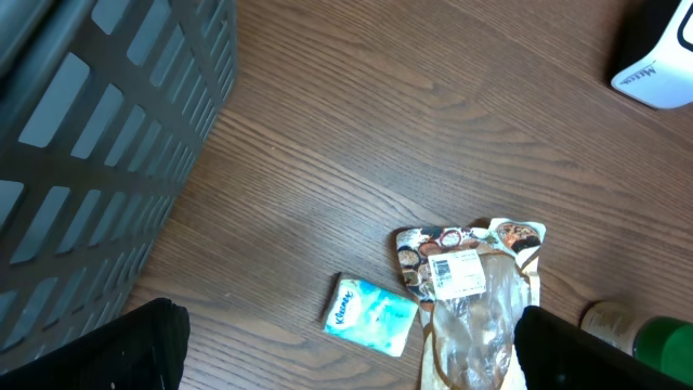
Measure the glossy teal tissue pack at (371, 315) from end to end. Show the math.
Physical size ≈ 7.5 cm
Edge pixels: (331, 301), (409, 329)
Size in the image = √((409 - 331)² + (329 - 301)²) = 83 px
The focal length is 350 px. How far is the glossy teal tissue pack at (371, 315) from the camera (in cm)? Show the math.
Distance from the camera = focal length × physical size / size in the image = 350 × 7.5 / 83 = 31.6 cm
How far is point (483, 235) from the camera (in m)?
0.34
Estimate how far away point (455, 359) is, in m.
0.33
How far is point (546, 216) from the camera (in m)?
0.38
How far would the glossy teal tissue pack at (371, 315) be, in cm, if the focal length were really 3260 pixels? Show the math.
Distance from the camera = focal length × physical size / size in the image = 3260 × 7.5 / 83 = 294.6 cm
